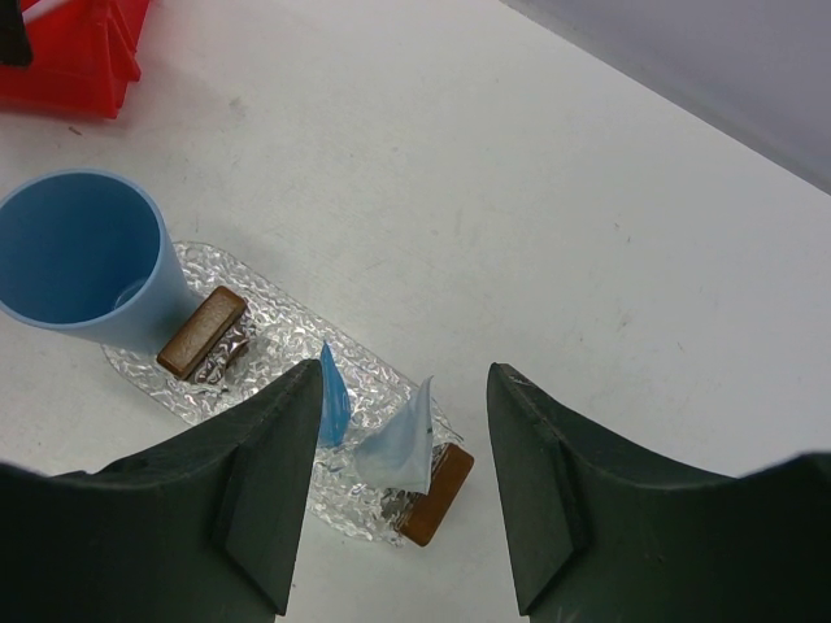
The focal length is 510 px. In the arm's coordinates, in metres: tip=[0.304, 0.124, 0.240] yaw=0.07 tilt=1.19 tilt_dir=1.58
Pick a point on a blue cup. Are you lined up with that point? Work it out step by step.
Blue cup: pixel (91, 271)
Spot straight below the gripper: (359, 434)
Offset right in the picture ≈ -0.181 m
Offset up in the picture ≈ 0.097 m
Picture right, in the arm's axes = (cos(yaw), sin(yaw)) = (cos(0.07), sin(0.07)) = (0.998, 0.070)
Picture up, in the arm's axes = (-sin(yaw), cos(yaw)) = (-0.070, 0.998)
Move = offset right × picture right + offset up × picture up = -0.181 × (0.998, 0.070) + 0.097 × (-0.070, 0.998) = (-0.187, 0.084) m
New position = tip + move = (0.304, 0.124) + (-0.187, 0.084) = (0.117, 0.208) m
Length of the move = √((-0.187)² + 0.084²) = 0.205 m
Lined up (within 0.02 m)? 0.205 ≥ 0.02, so no
